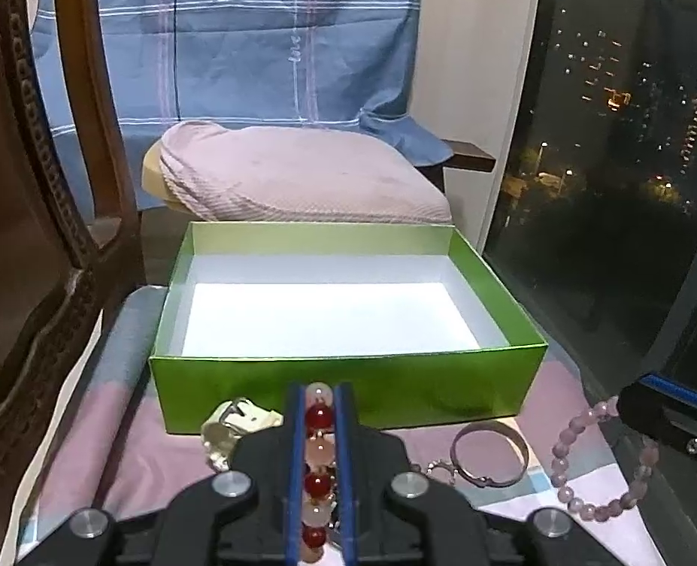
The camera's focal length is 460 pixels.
Q: Compute the norm of the vector from the point at (259, 388) to the point at (516, 333). In cm, please.
A: 20.7 cm
Q: Compute the norm of the vector from the point at (511, 269) to the point at (124, 449). In cm, please.
A: 132.6 cm
Q: Compute the norm of the vector from the point at (454, 348) to the point at (363, 485). In cm, please.
A: 35.5 cm
Q: Compare the depth of the point at (516, 333) and the point at (259, 388); which is closer to the camera?
A: the point at (259, 388)
